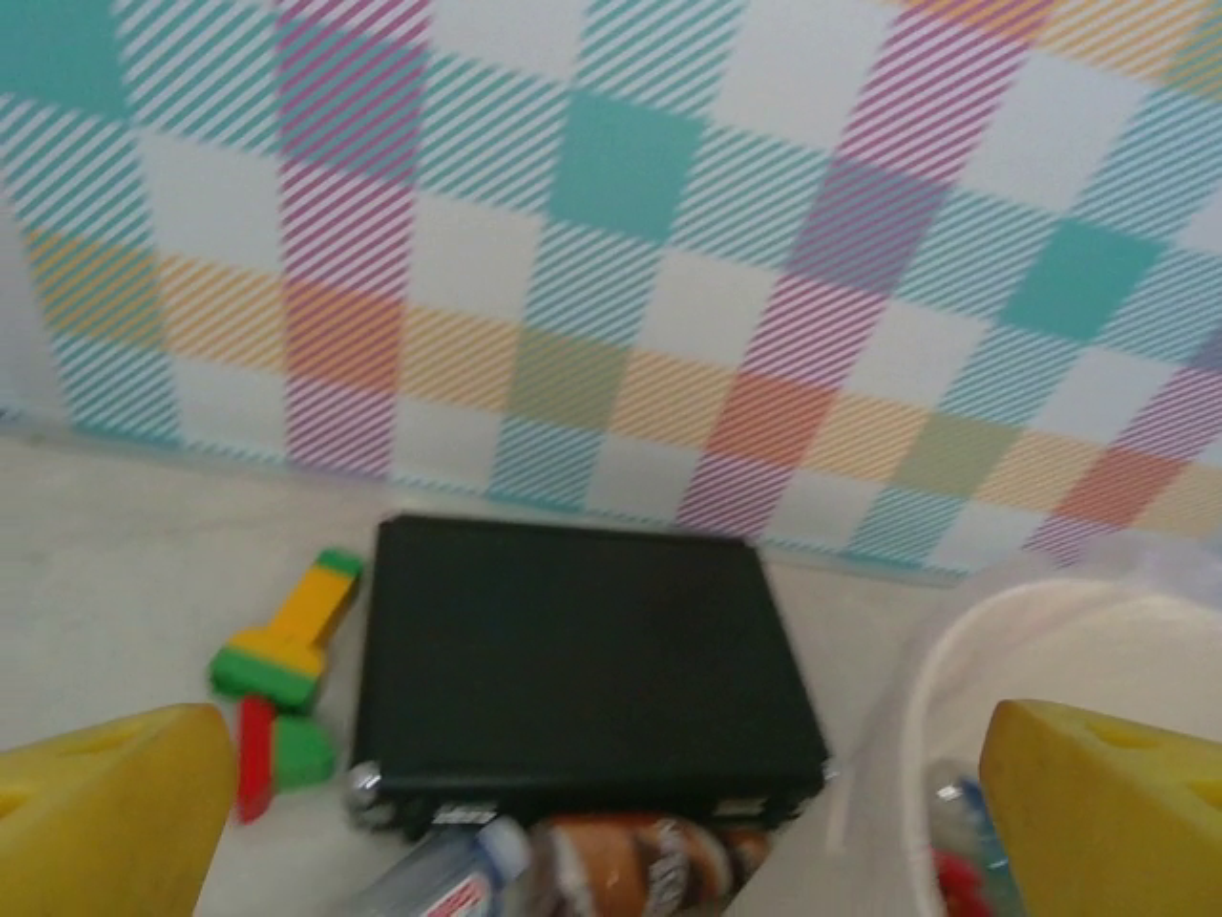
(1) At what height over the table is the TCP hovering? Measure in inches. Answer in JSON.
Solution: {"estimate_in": 15.3}
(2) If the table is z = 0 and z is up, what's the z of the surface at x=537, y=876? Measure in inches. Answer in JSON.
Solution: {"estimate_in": 1.5}
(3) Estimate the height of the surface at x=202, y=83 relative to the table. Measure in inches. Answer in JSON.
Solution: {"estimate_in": 11.4}
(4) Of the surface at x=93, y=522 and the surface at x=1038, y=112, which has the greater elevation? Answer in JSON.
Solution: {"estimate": "surface at x=1038, y=112"}
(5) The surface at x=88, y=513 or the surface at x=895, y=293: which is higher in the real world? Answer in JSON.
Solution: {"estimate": "surface at x=895, y=293"}
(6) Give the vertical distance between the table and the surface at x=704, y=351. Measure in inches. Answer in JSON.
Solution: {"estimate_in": 7.0}
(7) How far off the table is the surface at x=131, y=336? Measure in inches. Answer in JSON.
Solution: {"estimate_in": 3.4}
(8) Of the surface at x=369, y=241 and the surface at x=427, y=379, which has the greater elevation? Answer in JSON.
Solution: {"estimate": "surface at x=369, y=241"}
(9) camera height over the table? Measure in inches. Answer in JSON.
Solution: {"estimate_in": 18.6}
